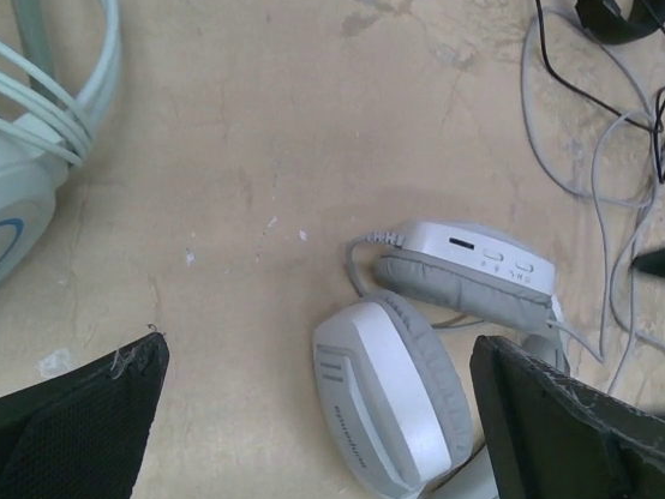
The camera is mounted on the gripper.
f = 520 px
<question>Which direction, right or left, do you sweep the white-and-grey headphones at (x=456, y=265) to get it farther from the gripper, as the camera sees it?</question>
<answer>right</answer>
<question>To push the ear cup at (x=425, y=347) away from the gripper, which side of it should your hand go on, left or right, as seen from the camera?</question>
<answer>left</answer>
<question>Which side edge of the frame is the white-and-grey headphones farthest from: right or left?</question>
<answer>left</answer>
